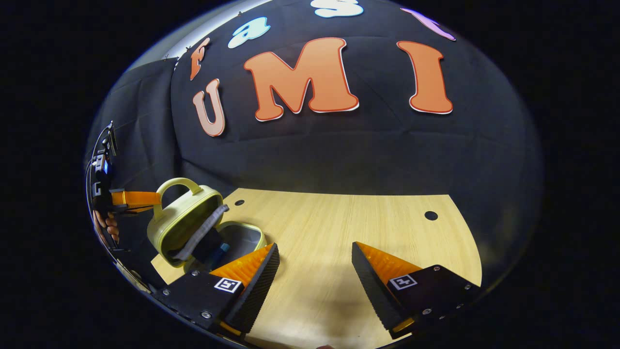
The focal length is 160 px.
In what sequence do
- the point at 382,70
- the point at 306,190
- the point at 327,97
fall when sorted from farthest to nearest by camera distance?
1. the point at 306,190
2. the point at 327,97
3. the point at 382,70

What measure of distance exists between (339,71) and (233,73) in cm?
43.8

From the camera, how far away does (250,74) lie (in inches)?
17.04

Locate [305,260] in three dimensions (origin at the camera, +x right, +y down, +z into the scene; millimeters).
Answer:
(-19, 274, 404)

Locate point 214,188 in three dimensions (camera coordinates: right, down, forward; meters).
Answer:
(-0.774, 0.093, 1.070)

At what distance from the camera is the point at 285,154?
2.084 ft

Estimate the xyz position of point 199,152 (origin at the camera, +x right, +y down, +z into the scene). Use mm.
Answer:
(-760, -197, 852)

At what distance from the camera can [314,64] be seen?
36.1cm

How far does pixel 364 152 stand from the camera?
1.689 feet

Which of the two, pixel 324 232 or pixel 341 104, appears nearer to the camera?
pixel 341 104

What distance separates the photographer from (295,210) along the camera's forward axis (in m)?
0.656

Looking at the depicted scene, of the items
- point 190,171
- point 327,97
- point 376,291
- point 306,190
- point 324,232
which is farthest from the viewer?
point 190,171

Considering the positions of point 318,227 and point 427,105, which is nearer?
point 427,105

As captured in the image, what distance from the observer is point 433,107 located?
316mm

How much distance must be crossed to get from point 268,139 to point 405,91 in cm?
54.3

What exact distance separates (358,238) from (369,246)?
35.8 cm

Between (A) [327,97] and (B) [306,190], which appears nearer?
(A) [327,97]

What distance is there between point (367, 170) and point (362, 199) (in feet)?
0.507

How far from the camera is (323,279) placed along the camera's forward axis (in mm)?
328

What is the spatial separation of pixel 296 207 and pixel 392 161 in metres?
0.449

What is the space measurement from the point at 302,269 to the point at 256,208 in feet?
1.458

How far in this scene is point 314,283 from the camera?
0.321m

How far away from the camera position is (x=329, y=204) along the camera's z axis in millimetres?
655
